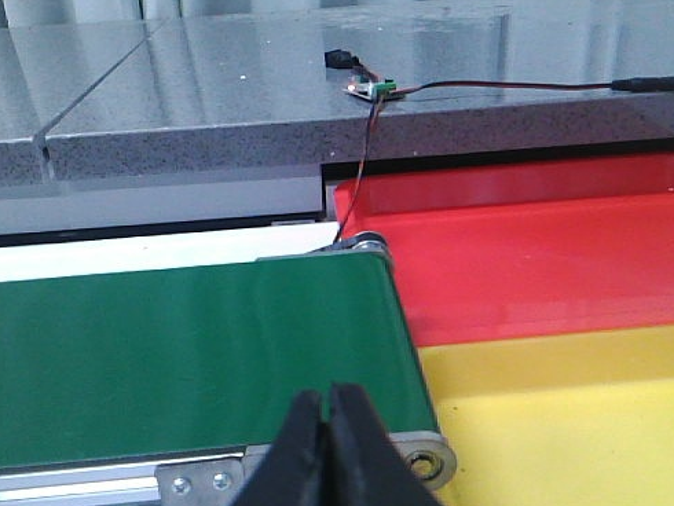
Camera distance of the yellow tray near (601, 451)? Close to 339 mm.
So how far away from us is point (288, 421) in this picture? Its depth is about 101 mm.
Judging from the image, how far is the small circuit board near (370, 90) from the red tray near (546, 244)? 193 mm or so.
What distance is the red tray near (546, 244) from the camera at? Estimated at 536 mm.
